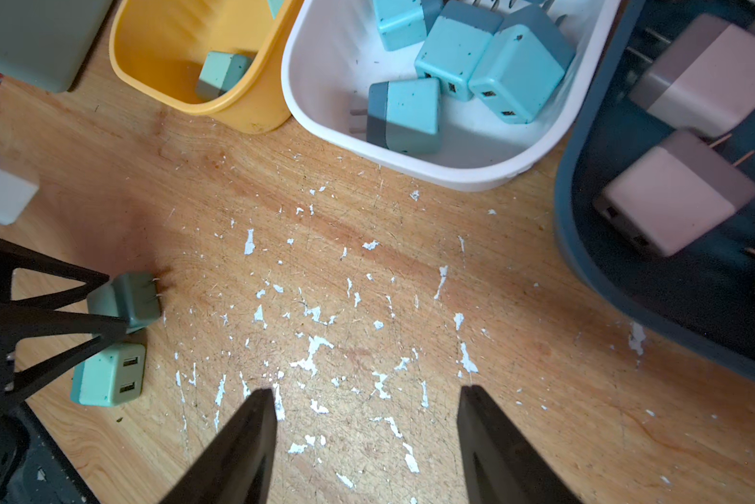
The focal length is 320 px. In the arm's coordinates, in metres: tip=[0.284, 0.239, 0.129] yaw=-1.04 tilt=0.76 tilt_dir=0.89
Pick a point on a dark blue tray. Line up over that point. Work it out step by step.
Dark blue tray: at (688, 294)
Going straight down, the gripper lands at: (427, 352)
Error right in the image ≈ 0.134 m
Error up in the image ≈ 0.033 m
Image right, in the arm's axes = (cos(yaw), sin(yaw)) = (cos(-1.04), sin(-1.04)) = (0.506, -0.862)
Image up, in the arm's axes = (-sin(yaw), cos(yaw)) = (0.862, 0.506)
Move = error right * image right + error up * image up = 0.134 * (0.506, -0.862) + 0.033 * (0.862, 0.506) = (0.096, -0.099) m
Goal = tip + move = (0.284, 0.239) + (0.096, -0.099) = (0.380, 0.140) m
Distance to move = sqrt(0.096^2 + (-0.099)^2) = 0.138 m
Lined up before the move (within 0.02 m)? 0.138 >= 0.02, so no
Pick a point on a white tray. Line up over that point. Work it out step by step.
White tray: at (336, 58)
Going straight down, the gripper lands at: (427, 352)
Error right in the image ≈ -0.055 m
Error up in the image ≈ 0.191 m
Image right, in the arm's axes = (cos(yaw), sin(yaw)) = (cos(-1.04), sin(-1.04)) = (0.506, -0.862)
Image up, in the arm's axes = (-sin(yaw), cos(yaw)) = (0.862, 0.506)
Move = error right * image right + error up * image up = -0.055 * (0.506, -0.862) + 0.191 * (0.862, 0.506) = (0.137, 0.144) m
Goal = tip + move = (0.284, 0.239) + (0.137, 0.144) = (0.421, 0.383) m
Distance to move = sqrt(0.137^2 + 0.144^2) = 0.199 m
Lined up before the move (within 0.02 m)? 0.199 >= 0.02, so no
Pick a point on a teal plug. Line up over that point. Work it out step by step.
Teal plug: at (467, 25)
Going straight down, the gripper lands at: (427, 352)
Error right in the image ≈ 0.037 m
Error up in the image ≈ 0.185 m
Image right, in the arm's axes = (cos(yaw), sin(yaw)) = (cos(-1.04), sin(-1.04)) = (0.506, -0.862)
Image up, in the arm's axes = (-sin(yaw), cos(yaw)) = (0.862, 0.506)
Move = error right * image right + error up * image up = 0.037 * (0.506, -0.862) + 0.185 * (0.862, 0.506) = (0.178, 0.062) m
Goal = tip + move = (0.284, 0.239) + (0.178, 0.062) = (0.462, 0.301) m
Distance to move = sqrt(0.178^2 + 0.062^2) = 0.188 m
Lined up before the move (within 0.02 m)? 0.188 >= 0.02, so no
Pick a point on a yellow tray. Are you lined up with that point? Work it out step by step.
Yellow tray: at (192, 8)
Going straight down, the gripper lands at: (427, 352)
Error right in the image ≈ -0.205 m
Error up in the image ≈ 0.279 m
Image right, in the arm's axes = (cos(yaw), sin(yaw)) = (cos(-1.04), sin(-1.04)) = (0.506, -0.862)
Image up, in the arm's axes = (-sin(yaw), cos(yaw)) = (0.862, 0.506)
Move = error right * image right + error up * image up = -0.205 * (0.506, -0.862) + 0.279 * (0.862, 0.506) = (0.137, 0.318) m
Goal = tip + move = (0.284, 0.239) + (0.137, 0.318) = (0.421, 0.557) m
Distance to move = sqrt(0.137^2 + 0.318^2) = 0.346 m
Lined up (within 0.02 m)? 0.346 >= 0.02, so no
